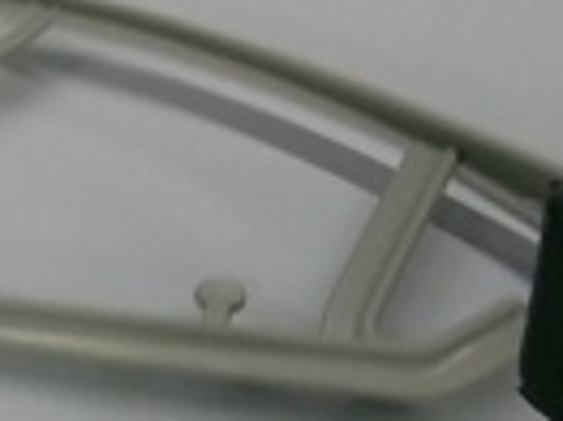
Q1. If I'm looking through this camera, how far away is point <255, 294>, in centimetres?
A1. 20.1

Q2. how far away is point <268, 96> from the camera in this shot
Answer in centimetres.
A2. 23.3

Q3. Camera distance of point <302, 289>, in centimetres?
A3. 20.1

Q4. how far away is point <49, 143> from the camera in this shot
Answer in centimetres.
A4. 22.3

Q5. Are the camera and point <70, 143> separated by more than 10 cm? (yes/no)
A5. yes

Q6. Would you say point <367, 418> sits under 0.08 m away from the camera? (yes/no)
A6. no

